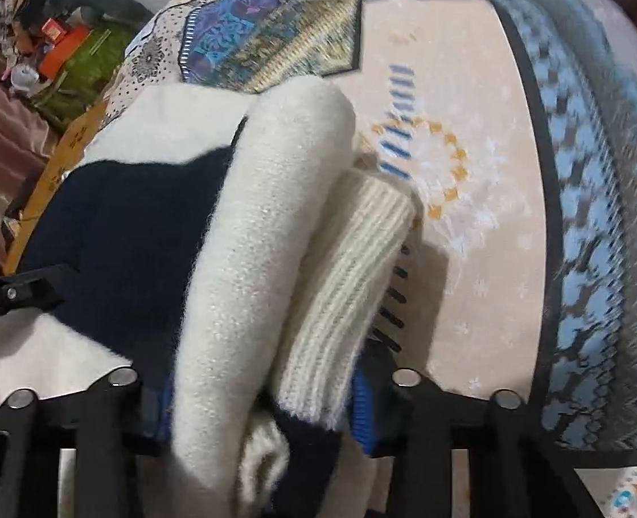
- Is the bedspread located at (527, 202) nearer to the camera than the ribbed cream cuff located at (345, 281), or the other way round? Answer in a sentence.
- In this photo, of the ribbed cream cuff located at (345, 281) and the bedspread located at (527, 202), the one closer to the camera is the ribbed cream cuff.
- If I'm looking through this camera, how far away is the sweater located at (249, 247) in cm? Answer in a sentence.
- The photo places the sweater located at (249, 247) at a depth of 7.9 cm.
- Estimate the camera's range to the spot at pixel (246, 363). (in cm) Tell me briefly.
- The depth of the spot at pixel (246, 363) is 7.8 cm.
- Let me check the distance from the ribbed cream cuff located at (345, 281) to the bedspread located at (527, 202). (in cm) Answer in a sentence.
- The bedspread located at (527, 202) lies at a distance from the ribbed cream cuff located at (345, 281) of about 8.8 cm.
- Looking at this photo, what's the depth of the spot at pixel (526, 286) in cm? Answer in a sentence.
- The spot at pixel (526, 286) lies at roughly 11.6 cm from the camera.
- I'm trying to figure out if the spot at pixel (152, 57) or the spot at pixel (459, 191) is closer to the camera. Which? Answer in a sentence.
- Between the spot at pixel (152, 57) and the spot at pixel (459, 191), the lens is nearest to the spot at pixel (459, 191).
